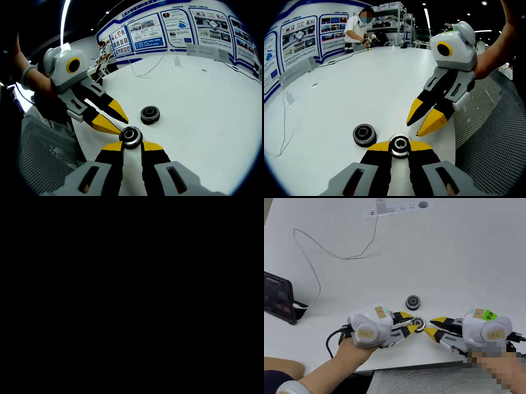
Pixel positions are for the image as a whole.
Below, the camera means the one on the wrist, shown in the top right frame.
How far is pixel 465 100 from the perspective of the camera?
107 mm

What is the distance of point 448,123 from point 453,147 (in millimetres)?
64

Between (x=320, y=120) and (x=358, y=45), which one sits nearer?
(x=320, y=120)

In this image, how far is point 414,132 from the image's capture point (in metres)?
0.174

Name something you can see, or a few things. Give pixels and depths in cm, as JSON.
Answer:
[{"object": "person", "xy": [355, 31], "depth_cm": 111.8}]

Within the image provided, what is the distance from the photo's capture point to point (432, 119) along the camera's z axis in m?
0.118

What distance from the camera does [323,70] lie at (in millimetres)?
549

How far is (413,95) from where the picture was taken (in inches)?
10.83

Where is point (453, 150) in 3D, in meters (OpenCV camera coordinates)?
(0.109, 0.100, 0.131)

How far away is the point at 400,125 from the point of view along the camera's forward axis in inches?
7.42

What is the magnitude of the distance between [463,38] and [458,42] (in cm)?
2.1

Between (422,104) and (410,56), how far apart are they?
726 mm

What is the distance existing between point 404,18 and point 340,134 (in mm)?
3340

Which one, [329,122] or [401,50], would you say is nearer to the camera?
[329,122]

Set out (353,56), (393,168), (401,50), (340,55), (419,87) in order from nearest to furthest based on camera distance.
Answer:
(393,168) → (419,87) → (353,56) → (401,50) → (340,55)

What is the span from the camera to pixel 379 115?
0.212 meters

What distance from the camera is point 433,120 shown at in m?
0.116

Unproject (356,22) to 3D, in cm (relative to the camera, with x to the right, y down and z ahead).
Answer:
(-62.6, -118.3, 102.3)
